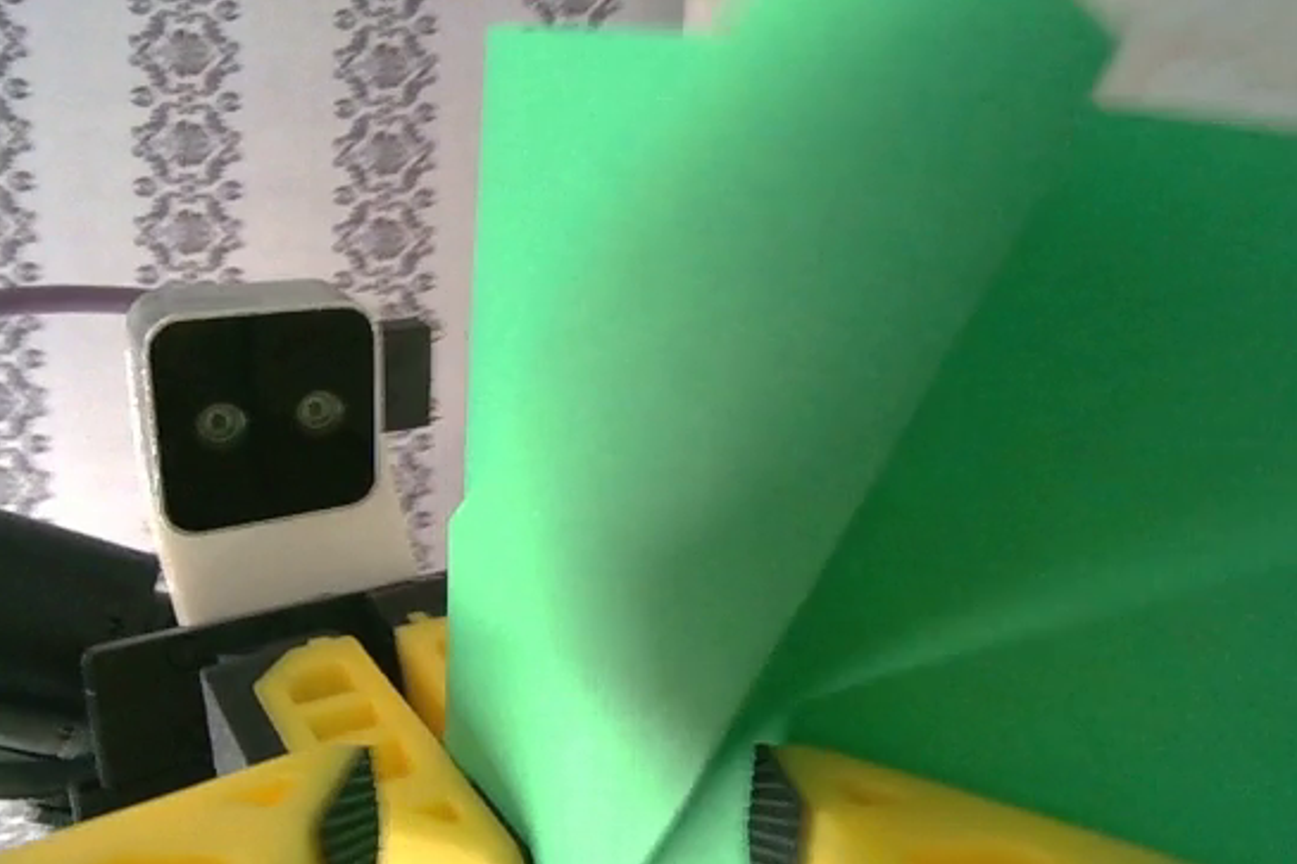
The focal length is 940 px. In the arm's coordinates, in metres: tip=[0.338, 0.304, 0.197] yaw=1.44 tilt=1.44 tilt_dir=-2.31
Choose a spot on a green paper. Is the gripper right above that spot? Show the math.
Green paper: pixel (757, 234)
Going straight down, the gripper lands at: (646, 786)
Error right in the image ~ 0.029 m
Error up in the image ~ 0.047 m
Image right, in the arm's axes = (cos(yaw), sin(yaw)) = (cos(1.44), sin(1.44)) = (0.130, 0.991)
Image up, in the arm's axes = (-sin(yaw), cos(yaw)) = (-0.991, 0.130)
Move = error right * image right + error up * image up = 0.029 * (0.130, 0.991) + 0.047 * (-0.991, 0.130) = (-0.043, 0.035) m
Goal = tip + move = (0.338, 0.304) + (-0.043, 0.035) = (0.295, 0.339) m
Length of the move = sqrt((-0.043)**2 + 0.035**2) = 0.055 m
Lined up (within 0.02 m)? 0.055 >= 0.02, so no
